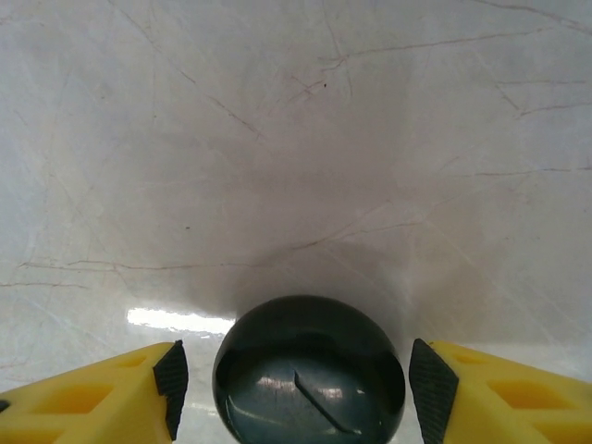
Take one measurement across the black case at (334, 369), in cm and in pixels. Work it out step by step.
True size ≈ 4.7 cm
Endpoints: (214, 369), (401, 369)
Apparent size = 401 - 214 = 187 px
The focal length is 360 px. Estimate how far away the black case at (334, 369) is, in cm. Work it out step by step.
Depth = focal length × true size / apparent size = 360 × 4.7 / 187 = 9.0 cm
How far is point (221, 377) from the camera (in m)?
0.091
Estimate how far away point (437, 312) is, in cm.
9.6
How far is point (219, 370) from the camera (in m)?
0.092
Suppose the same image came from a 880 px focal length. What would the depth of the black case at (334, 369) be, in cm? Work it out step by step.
Depth = focal length × true size / apparent size = 880 × 4.7 / 187 = 22.1 cm
